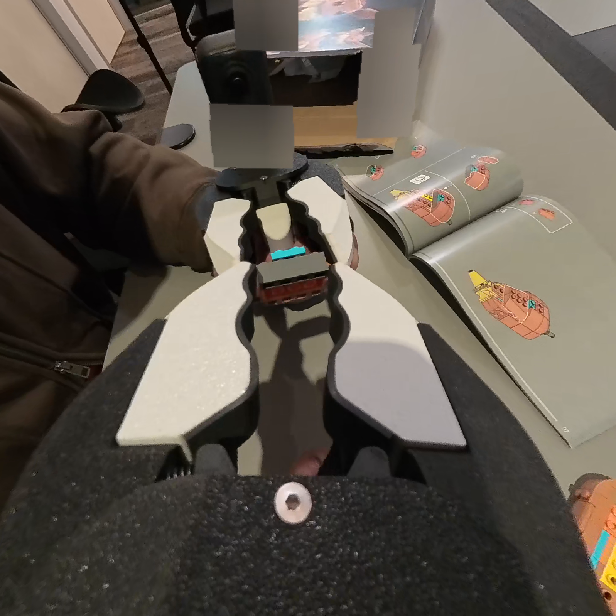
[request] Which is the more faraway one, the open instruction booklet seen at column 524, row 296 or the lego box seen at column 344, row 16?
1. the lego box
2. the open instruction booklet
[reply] 1
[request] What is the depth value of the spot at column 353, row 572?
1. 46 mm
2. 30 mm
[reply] 1
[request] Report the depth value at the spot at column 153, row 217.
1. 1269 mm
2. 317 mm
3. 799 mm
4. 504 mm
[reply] 2
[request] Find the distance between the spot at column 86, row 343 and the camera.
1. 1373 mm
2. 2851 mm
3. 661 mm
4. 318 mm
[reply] 4
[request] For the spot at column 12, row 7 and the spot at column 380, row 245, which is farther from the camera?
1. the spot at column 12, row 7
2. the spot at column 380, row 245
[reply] 1
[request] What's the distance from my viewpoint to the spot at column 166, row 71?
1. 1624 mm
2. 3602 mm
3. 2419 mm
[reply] 3
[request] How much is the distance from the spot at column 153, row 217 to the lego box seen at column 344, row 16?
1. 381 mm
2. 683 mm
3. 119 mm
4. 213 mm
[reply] 1
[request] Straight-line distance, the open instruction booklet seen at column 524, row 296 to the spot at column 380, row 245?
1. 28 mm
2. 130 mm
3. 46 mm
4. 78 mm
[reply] 2
